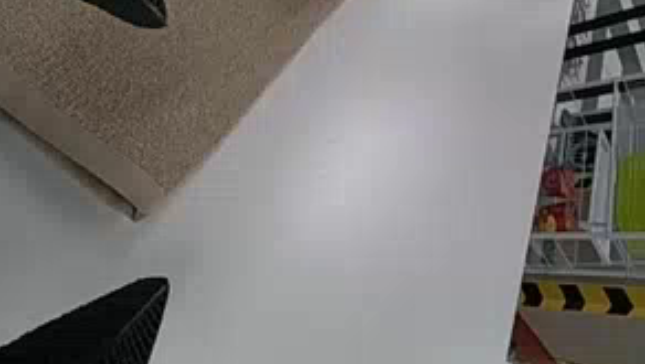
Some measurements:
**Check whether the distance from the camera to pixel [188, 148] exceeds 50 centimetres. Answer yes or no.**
No.

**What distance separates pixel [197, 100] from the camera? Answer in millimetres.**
275 millimetres.

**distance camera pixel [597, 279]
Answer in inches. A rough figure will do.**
79 inches.

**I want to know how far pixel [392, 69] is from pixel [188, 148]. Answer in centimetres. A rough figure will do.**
23 centimetres.

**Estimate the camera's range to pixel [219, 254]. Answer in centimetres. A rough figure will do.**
29 centimetres.

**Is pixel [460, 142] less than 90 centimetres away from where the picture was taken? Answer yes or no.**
Yes.

